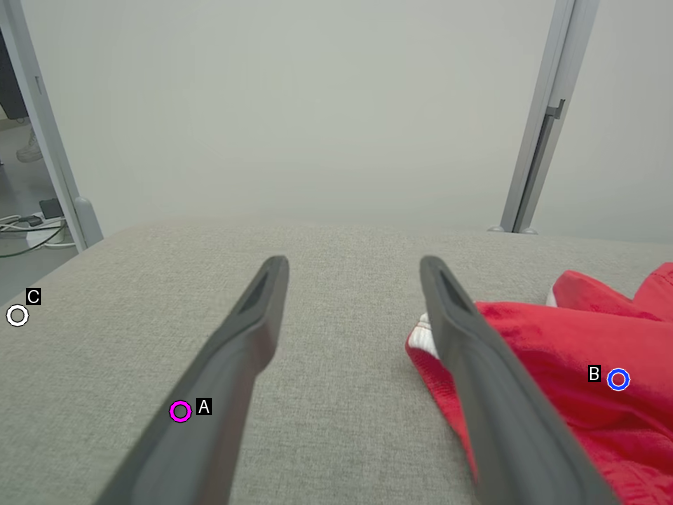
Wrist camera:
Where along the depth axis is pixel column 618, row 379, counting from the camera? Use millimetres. 158 mm
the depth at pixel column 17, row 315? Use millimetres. 314 mm
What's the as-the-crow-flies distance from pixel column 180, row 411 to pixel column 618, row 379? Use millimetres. 196 mm
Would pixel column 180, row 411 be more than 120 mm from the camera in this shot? Nope
